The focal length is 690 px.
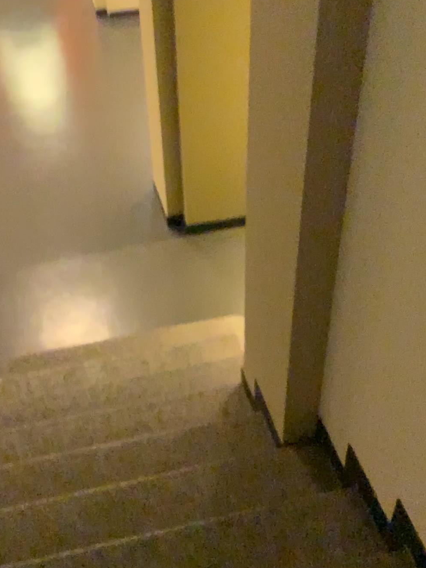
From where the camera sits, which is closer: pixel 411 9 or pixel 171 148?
pixel 411 9

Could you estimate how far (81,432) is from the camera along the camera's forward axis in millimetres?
3014

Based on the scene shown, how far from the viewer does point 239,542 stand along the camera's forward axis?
2169 mm

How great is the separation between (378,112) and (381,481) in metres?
1.08

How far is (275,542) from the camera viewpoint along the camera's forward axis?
2154mm

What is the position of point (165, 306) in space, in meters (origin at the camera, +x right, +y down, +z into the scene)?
(-0.31, 0.15, 4.53)

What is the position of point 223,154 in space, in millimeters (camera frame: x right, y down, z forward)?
(73, -892, 4750)

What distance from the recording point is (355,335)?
2.08 meters

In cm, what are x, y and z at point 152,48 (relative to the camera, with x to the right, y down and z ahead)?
(-39, -150, 435)

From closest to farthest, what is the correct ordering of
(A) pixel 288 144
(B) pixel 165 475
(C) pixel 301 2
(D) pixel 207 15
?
(C) pixel 301 2 < (A) pixel 288 144 < (B) pixel 165 475 < (D) pixel 207 15

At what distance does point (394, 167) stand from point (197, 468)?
4.78ft

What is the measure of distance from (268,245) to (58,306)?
2516 mm

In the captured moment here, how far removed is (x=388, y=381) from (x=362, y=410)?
27 centimetres

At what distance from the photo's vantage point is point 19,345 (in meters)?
4.20

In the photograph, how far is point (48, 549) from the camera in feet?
7.34

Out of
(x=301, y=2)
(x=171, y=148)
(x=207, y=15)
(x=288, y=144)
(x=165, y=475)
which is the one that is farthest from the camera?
(x=171, y=148)

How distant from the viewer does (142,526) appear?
2.30 m

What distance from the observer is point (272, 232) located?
227cm

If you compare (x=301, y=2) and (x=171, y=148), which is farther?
(x=171, y=148)

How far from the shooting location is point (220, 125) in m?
4.58

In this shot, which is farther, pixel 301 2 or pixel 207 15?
pixel 207 15

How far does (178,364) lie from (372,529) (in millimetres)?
1647

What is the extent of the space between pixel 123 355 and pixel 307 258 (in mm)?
2032
